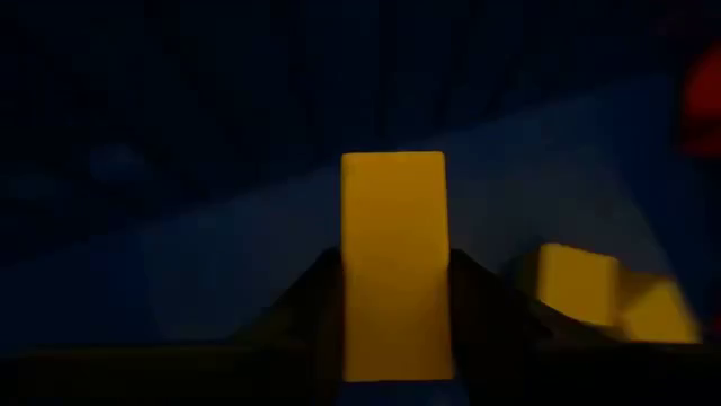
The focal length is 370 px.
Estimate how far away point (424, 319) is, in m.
0.089
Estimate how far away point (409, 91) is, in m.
0.159
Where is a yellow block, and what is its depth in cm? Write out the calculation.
Location: (394, 243)
Edge pixels: (393, 154), (398, 380)
Size in the image = sqrt((398 - 393)**2 + (380 - 154)**2) = 226 px
True size ~ 5.6 cm
Distance = focal length * true size / size in the image = 370 * 5.6 / 226 = 9.2 cm
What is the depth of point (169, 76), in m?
0.111
